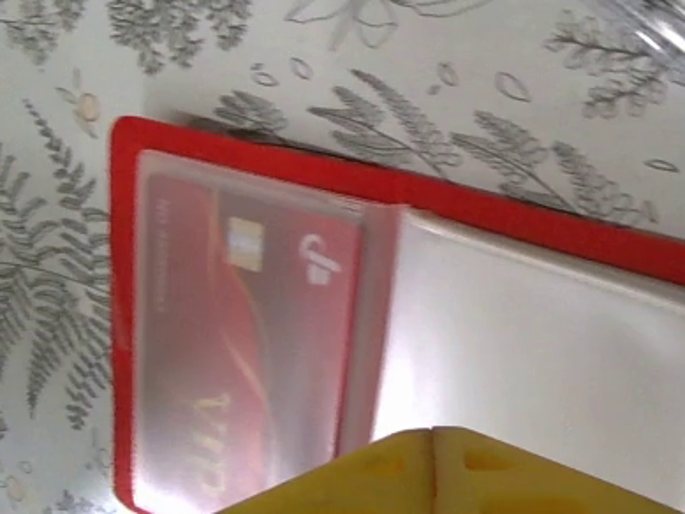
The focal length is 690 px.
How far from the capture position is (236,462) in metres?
0.168

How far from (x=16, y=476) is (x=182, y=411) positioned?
11.5cm

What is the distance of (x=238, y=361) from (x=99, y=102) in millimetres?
79

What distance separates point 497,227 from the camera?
0.124m

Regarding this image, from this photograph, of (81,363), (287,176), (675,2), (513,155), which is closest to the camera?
(675,2)

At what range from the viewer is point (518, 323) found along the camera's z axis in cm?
12.1

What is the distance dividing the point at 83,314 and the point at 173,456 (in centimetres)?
5.6

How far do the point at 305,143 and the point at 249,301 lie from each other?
3.6cm

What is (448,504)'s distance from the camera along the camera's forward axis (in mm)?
71

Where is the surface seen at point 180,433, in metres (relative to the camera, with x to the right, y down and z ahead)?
(-0.038, 0.042, 0.175)

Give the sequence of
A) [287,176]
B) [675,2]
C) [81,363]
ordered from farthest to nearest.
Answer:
[81,363], [287,176], [675,2]

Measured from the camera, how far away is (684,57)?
3.97 inches

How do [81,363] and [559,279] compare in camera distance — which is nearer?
[559,279]

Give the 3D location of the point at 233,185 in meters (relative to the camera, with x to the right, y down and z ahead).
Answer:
(-0.023, -0.015, 0.147)

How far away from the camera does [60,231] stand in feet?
0.681

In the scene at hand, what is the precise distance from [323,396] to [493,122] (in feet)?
0.224

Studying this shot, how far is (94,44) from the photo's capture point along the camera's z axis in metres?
0.181

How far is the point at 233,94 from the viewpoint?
157 mm

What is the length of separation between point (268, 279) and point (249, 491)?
5.4cm

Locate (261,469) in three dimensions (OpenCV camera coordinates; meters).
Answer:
(-0.018, 0.048, 0.164)

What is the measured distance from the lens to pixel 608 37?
0.107 m

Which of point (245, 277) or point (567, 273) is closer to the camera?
point (567, 273)
